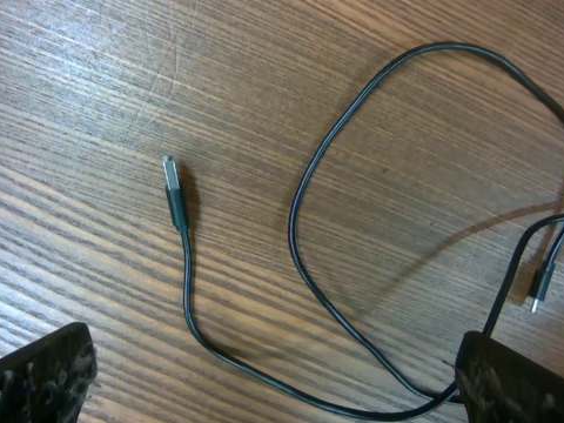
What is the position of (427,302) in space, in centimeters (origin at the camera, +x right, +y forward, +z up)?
(7.4, 19.5, -4.7)

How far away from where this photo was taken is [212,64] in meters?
0.17

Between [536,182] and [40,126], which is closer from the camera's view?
[40,126]

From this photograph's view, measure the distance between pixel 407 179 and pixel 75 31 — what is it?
0.535ft

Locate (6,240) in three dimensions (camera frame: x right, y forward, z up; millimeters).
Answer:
(-122, 166, -13)

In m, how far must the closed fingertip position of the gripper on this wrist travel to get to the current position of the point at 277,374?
0.10

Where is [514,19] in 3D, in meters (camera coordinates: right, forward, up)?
(0.113, 0.185, 0.094)

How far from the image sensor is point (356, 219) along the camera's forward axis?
185mm

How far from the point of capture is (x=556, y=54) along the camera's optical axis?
190 millimetres

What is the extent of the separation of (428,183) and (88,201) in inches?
6.28

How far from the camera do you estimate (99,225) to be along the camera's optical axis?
6.70 inches

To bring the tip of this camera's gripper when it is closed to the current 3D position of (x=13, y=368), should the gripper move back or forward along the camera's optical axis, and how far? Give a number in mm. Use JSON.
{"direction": "back", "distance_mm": 27}

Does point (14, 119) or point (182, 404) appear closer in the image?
point (14, 119)

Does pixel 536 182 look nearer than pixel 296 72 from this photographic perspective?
No

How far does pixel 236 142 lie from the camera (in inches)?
6.85

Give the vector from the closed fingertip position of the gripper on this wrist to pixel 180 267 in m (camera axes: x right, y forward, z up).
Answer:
(-0.046, 0.082, 0.008)

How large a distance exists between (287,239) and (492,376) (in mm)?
112

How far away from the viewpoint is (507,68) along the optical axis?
0.612 ft

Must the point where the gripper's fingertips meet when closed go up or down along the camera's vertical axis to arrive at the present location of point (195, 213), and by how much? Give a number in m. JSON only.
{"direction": "up", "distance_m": 0.033}

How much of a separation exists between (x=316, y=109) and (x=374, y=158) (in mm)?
36

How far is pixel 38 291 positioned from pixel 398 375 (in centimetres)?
17.9

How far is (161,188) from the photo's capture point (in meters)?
0.17

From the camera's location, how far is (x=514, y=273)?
19.6cm

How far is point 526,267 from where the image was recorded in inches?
7.88

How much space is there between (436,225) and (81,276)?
0.562 feet
